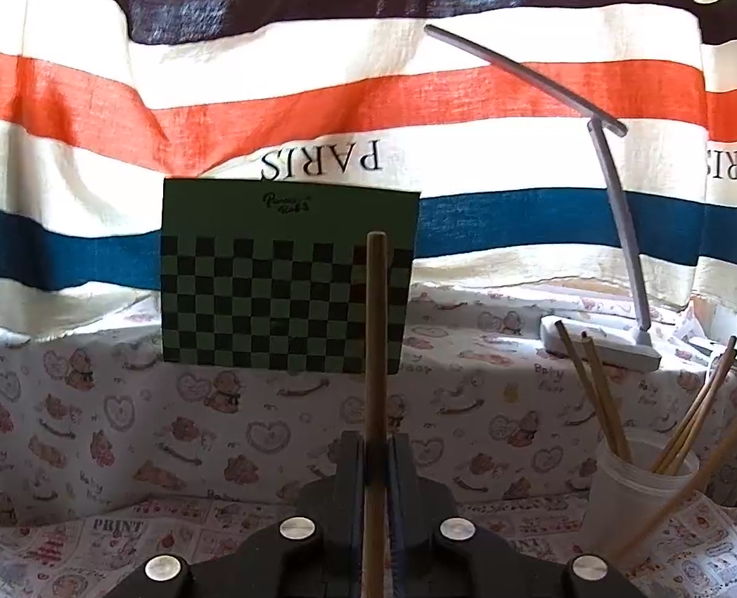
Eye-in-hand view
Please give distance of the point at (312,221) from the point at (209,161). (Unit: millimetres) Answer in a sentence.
A string stretched from the point at (312,221) to the point at (209,161) would measure 134 mm.
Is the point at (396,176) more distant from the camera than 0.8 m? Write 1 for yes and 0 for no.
0
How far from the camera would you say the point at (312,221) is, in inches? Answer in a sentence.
The estimated depth of the point at (312,221) from the camera is 10.9 in.
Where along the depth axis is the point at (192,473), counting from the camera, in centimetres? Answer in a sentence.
The distance between the lens and the point at (192,473) is 33.1 cm.
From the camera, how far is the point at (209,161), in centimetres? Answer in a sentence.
The camera sees the point at (209,161) at a depth of 33.7 cm.
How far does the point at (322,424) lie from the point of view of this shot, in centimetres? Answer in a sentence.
The range from the camera to the point at (322,424) is 33.6 cm.
